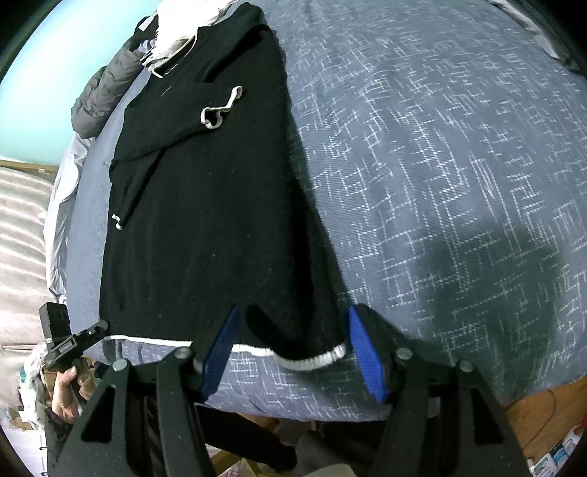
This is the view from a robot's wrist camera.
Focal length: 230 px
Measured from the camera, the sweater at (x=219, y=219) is 16.9cm away.
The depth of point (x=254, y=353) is 13.1cm.
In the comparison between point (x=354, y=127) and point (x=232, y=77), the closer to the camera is point (x=354, y=127).
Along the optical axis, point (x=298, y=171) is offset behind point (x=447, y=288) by 6.0cm.
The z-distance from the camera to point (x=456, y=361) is 7.1cm.
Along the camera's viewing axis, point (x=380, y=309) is 9.9cm out.
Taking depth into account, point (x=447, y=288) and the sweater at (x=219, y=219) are 15.8cm apart.
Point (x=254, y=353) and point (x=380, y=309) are 8.3cm apart.
